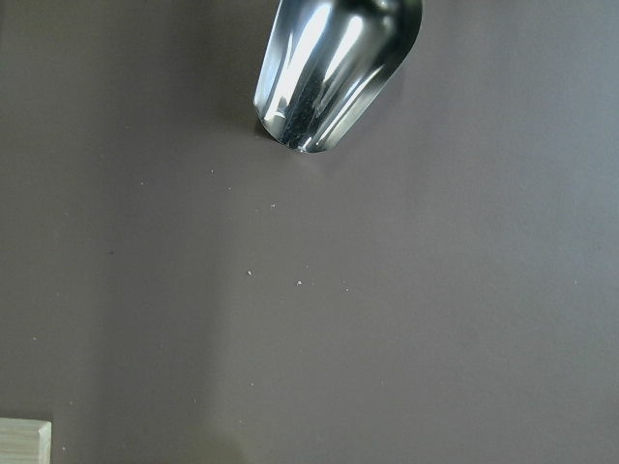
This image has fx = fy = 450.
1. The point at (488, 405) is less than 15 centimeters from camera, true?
Nope
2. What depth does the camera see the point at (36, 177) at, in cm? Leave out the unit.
34.4
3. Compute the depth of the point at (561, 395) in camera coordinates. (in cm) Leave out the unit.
36.4
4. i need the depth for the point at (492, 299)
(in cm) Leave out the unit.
36.0
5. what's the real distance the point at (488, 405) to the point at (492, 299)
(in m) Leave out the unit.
0.087
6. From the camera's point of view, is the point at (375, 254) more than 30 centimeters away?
Yep
